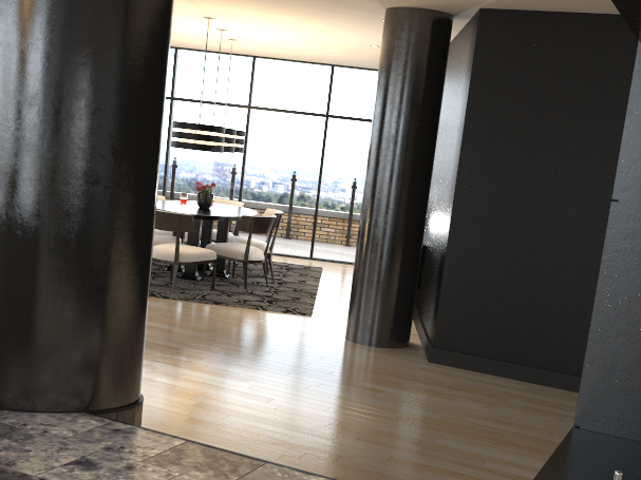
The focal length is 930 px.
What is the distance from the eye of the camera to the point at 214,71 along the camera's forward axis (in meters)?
13.3

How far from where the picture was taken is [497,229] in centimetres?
714

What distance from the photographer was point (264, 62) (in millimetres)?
13204

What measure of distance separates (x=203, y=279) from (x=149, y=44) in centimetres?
597

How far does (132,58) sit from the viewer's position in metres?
4.25

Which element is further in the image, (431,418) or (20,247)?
(431,418)

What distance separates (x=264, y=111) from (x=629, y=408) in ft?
38.0

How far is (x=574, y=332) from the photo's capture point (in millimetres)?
6932

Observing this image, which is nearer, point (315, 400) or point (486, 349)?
point (315, 400)

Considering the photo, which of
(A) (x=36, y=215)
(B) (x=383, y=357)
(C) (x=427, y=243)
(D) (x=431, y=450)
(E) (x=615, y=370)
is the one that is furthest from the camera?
(C) (x=427, y=243)

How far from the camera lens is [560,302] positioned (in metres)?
6.97

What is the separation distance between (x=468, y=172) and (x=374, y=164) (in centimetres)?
85

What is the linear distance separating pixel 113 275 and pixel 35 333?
441 millimetres

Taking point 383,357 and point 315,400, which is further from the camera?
point 383,357

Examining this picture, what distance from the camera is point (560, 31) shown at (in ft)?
22.7

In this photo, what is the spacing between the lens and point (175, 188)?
13.4m

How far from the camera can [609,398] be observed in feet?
6.48

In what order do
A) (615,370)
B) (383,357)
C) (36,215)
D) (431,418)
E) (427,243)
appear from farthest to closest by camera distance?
(427,243) → (383,357) → (431,418) → (36,215) → (615,370)

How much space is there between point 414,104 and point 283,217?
602 cm

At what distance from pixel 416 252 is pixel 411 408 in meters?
2.10

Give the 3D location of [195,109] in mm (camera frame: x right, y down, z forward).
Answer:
(-1758, -1836, 13306)

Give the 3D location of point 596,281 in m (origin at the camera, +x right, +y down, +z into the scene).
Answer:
(2.02, 0.30, 6.86)

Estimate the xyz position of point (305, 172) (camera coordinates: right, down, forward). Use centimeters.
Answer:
(-21, -95, 1331)
